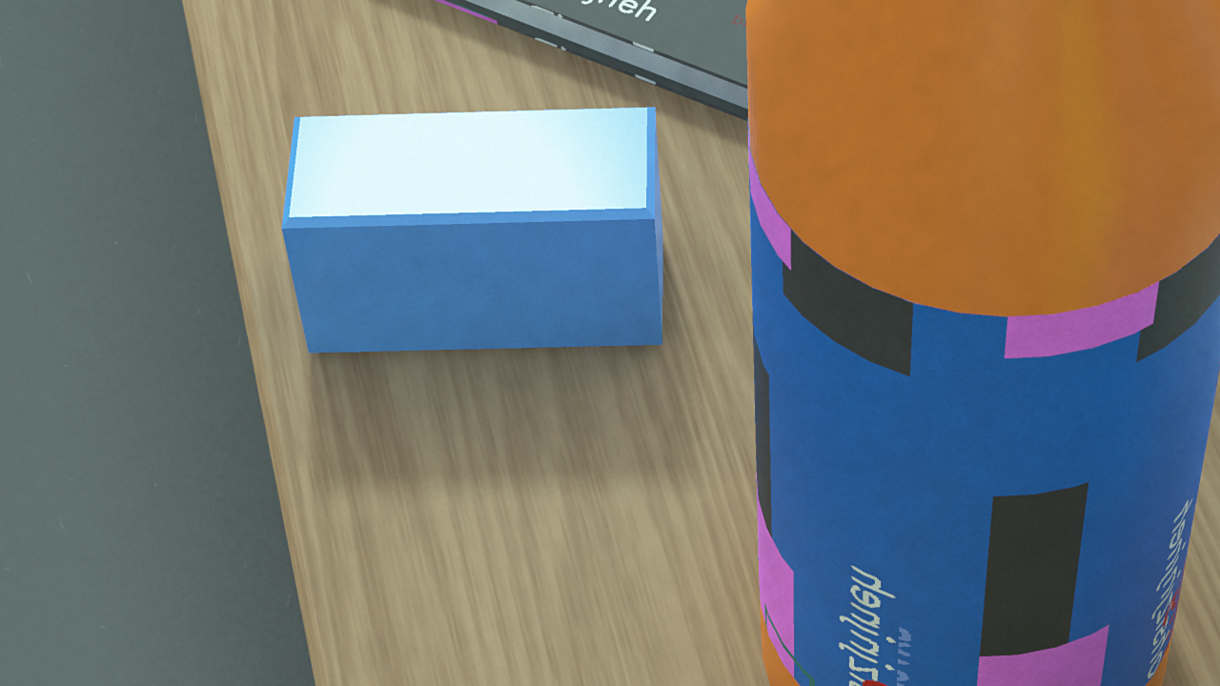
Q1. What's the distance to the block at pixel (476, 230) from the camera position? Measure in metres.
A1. Approximately 0.483m.

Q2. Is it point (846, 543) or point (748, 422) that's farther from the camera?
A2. Point (748, 422).

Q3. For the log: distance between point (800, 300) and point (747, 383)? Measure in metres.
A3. Approximately 0.131m.

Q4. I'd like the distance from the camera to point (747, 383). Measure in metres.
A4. Approximately 0.501m.

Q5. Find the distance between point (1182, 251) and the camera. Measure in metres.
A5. Approximately 0.352m.

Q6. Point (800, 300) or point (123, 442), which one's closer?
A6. Point (800, 300).

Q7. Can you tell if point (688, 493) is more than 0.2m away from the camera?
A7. Yes.

